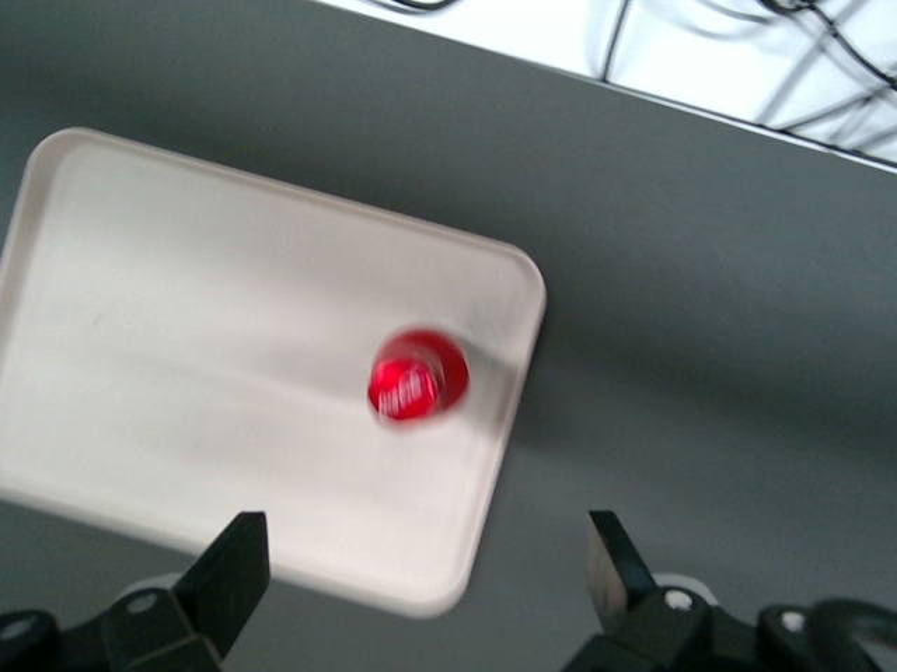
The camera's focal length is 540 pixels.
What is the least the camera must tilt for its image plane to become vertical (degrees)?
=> 89
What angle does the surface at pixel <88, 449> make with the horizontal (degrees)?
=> 0
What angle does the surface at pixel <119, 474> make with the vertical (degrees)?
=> 90
